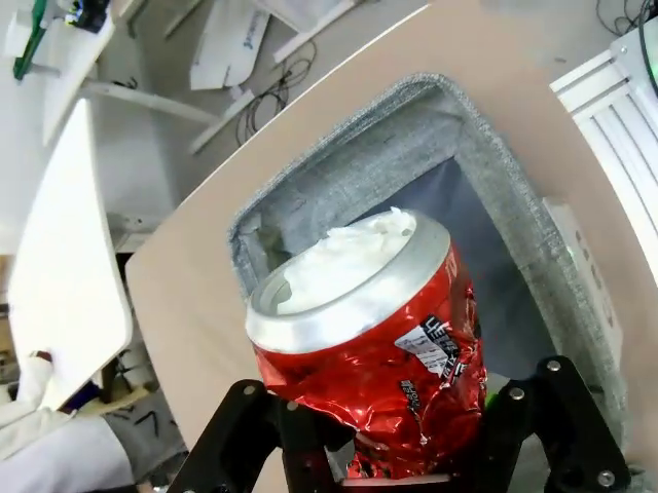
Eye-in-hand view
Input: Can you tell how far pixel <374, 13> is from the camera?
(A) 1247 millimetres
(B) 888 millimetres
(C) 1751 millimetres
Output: A
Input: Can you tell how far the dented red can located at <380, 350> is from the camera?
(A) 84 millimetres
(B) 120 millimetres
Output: A
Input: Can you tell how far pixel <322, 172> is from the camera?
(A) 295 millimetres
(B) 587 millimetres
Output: A
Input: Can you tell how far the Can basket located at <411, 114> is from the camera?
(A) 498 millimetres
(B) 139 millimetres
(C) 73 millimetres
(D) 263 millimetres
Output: D
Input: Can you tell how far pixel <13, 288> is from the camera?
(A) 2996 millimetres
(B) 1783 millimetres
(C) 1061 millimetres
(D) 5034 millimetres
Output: C
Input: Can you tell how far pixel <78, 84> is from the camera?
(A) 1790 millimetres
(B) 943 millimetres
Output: B
